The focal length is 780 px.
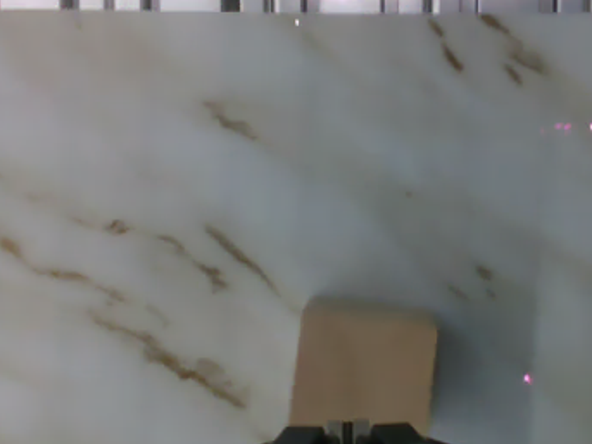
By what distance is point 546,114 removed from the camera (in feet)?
1.251

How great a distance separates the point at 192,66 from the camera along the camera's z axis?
396 mm

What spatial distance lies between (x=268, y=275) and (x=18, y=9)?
18.2cm

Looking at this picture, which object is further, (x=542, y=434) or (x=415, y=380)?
(x=542, y=434)

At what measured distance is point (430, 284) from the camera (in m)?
0.386

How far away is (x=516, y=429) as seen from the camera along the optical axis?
0.382 m

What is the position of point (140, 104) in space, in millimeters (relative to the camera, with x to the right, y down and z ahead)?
(-77, -59, 398)

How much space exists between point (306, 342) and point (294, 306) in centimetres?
6.1

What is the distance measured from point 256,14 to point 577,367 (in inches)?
9.38

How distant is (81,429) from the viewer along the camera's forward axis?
400 mm

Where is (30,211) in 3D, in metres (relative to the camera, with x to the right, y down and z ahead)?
(-0.131, -0.005, 0.402)

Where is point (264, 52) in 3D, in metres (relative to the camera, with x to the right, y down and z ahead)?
(-0.015, -0.085, 0.393)

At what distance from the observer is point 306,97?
391 millimetres

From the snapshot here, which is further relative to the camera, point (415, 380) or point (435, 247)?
point (435, 247)

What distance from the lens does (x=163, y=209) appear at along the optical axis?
397 millimetres

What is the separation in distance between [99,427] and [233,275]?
10.0 cm

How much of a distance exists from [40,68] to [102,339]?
13.8 cm

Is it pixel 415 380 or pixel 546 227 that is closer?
pixel 415 380

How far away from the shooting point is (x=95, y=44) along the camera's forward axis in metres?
0.399

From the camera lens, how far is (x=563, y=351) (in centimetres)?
38.0

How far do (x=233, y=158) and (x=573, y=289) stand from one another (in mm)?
182
